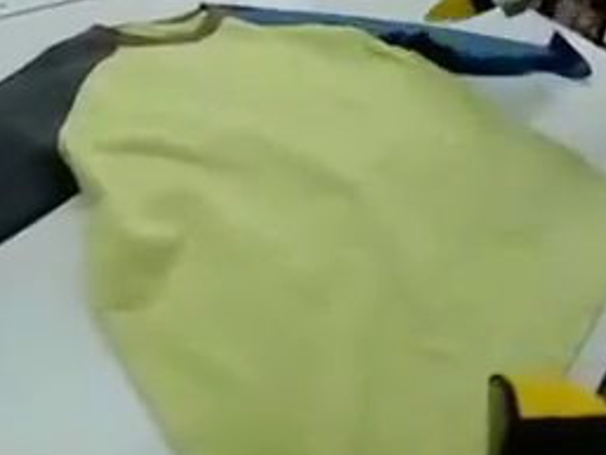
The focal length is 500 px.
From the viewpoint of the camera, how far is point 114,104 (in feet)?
1.014

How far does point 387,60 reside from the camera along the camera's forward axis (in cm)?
42.5

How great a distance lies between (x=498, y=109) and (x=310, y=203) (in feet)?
0.769

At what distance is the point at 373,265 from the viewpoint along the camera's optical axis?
9.98 inches

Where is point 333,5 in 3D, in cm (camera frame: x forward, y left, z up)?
(53.5, -4.3, 25.2)

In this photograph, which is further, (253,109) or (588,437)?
(253,109)

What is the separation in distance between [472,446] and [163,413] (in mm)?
129

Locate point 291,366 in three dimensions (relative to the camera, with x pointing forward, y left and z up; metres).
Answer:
(0.205, 0.003, -0.059)

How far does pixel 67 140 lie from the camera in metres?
0.267

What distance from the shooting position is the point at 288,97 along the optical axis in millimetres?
354

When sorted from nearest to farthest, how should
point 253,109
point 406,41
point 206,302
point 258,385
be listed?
point 258,385
point 206,302
point 253,109
point 406,41

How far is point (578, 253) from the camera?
0.942 feet

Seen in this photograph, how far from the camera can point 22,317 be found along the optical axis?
195mm

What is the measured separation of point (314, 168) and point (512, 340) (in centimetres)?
15.3

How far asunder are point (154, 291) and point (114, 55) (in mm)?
235

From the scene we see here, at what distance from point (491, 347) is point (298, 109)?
20.9 cm

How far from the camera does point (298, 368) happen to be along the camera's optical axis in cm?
20.5

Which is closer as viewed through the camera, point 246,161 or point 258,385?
point 258,385

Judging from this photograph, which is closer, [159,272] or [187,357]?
[187,357]

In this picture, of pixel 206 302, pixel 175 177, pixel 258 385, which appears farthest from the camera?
pixel 175 177

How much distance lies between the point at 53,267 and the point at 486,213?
0.827 feet

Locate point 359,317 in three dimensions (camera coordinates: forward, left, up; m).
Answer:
(0.230, -0.027, -0.042)

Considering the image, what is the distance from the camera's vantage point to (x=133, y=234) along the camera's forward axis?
0.759ft
